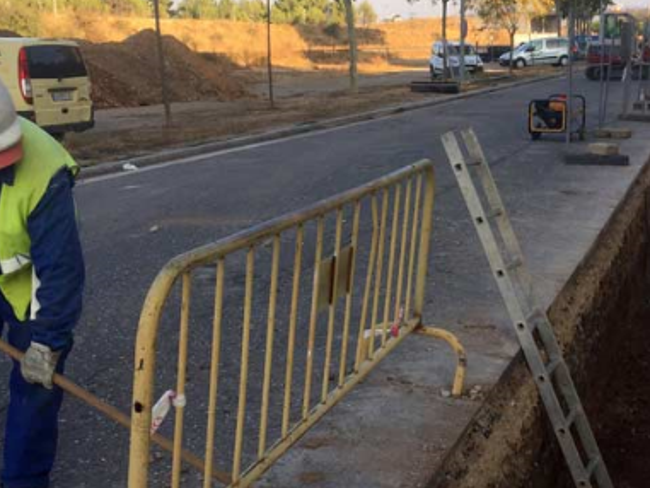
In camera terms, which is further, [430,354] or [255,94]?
[255,94]

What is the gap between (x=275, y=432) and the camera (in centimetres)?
407

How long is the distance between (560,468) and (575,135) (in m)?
11.1

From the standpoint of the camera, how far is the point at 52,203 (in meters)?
3.11

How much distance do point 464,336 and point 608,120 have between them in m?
15.9

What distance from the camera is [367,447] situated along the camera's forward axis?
3814 mm

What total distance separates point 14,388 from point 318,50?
64312mm

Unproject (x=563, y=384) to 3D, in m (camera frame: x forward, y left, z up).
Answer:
(4.52, -1.16, -0.68)

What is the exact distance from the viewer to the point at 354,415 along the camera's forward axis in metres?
4.15

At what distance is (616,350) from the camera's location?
8.19m

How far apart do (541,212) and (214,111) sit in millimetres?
15771

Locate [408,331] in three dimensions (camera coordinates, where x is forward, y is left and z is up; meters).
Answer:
(4.74, -0.42, -0.44)

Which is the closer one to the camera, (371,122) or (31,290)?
(31,290)

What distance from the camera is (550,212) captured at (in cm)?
903

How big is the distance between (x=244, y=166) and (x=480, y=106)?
41.2 ft

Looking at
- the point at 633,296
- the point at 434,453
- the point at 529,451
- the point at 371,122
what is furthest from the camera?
the point at 371,122

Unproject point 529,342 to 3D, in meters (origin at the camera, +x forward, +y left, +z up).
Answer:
(4.32, -0.95, -0.46)

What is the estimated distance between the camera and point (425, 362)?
484 centimetres

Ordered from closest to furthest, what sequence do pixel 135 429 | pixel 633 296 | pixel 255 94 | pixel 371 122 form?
1. pixel 135 429
2. pixel 633 296
3. pixel 371 122
4. pixel 255 94

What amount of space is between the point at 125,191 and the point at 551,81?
3031 centimetres

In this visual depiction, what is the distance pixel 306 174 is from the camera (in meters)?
11.6

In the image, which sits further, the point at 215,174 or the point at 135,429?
the point at 215,174

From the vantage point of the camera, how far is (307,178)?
11321mm
